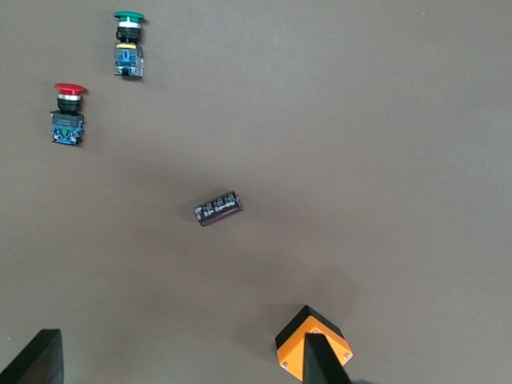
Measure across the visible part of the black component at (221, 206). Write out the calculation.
True size ~ 6.6 cm
Endpoints: (195, 217), (239, 199)
Apparent size = sqrt((239 - 195)**2 + (217 - 199)**2) = 48 px
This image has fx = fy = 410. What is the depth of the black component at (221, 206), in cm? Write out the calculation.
Distance = focal length * true size / apparent size = 410 * 6.6 / 48 = 56.4 cm
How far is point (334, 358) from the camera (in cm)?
12.5
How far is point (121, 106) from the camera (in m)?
0.56
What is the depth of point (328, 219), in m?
0.59
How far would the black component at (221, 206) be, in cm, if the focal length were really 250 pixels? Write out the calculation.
Distance = focal length * true size / apparent size = 250 * 6.6 / 48 = 34.4 cm
